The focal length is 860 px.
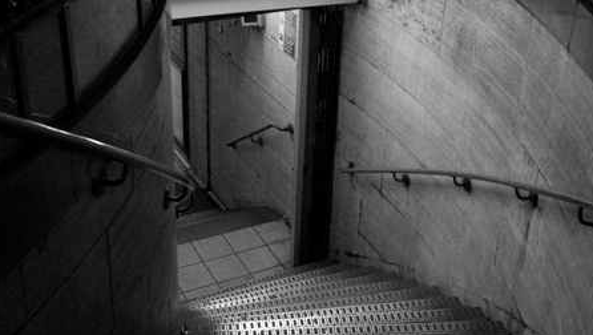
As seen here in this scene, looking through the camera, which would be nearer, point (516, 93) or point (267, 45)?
point (516, 93)

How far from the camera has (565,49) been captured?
16.2ft

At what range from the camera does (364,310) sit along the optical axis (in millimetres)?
6805

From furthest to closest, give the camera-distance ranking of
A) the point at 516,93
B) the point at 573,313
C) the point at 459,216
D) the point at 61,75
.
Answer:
the point at 459,216 > the point at 516,93 > the point at 573,313 > the point at 61,75

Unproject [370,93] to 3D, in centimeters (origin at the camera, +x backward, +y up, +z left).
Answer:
(-855, 73, -74)

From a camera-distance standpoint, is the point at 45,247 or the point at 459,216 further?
the point at 459,216

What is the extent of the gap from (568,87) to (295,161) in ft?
16.1

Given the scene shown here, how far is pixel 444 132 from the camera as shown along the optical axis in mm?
7188

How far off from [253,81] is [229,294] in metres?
3.08

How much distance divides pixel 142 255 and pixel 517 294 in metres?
2.77

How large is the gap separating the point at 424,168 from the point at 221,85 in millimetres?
4612

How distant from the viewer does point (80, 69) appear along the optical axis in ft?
11.7

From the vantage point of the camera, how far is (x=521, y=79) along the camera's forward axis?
18.7 ft

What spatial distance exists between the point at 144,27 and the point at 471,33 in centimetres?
309

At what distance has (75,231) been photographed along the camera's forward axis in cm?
360

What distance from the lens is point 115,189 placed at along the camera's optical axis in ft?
13.0

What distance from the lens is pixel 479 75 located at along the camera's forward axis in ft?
21.2

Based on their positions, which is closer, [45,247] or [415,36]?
[45,247]

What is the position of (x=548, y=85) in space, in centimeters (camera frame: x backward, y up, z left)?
(-525, 50, -155)

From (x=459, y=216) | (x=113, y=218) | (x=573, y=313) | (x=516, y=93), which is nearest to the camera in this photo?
(x=113, y=218)

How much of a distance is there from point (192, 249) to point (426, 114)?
13.2 ft

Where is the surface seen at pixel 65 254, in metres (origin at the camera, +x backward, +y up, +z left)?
(-3.57, -0.36, 0.94)

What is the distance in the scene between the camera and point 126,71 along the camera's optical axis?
3.91 m
